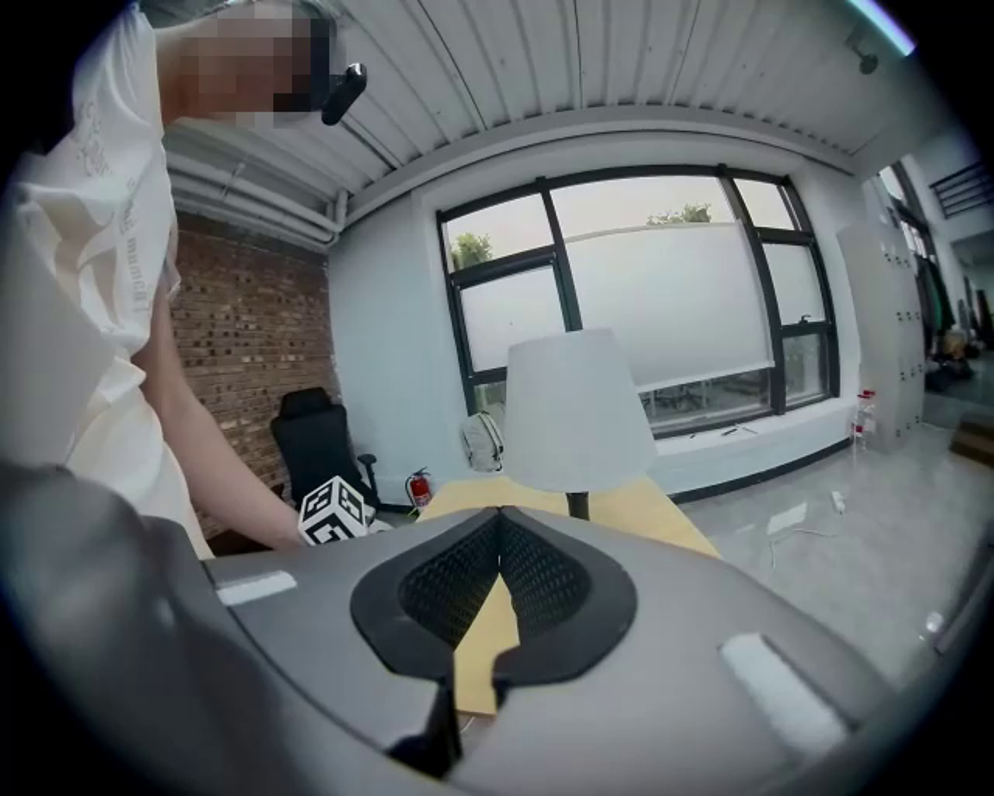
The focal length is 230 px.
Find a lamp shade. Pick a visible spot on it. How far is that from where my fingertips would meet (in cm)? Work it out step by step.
Where the fingertips would meet: pixel (486, 500), depth: about 10.7 cm
Lamp shade: pixel (578, 432), depth: about 23.6 cm
Forward = object depth - fingertip depth = 23.6 - 10.7 = 12.9 cm
Right of the fingertips: about 8.8 cm
Down from the fingertips: about -0.8 cm
Total distance = sqrt(forward^2 + right^2 + down^2) = sqrt(12.9^2 + 8.8^2 + (-0.8)^2) = 15.6 cm
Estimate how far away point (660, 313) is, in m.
1.50
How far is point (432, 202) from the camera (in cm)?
162.5
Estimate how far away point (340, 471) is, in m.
1.33
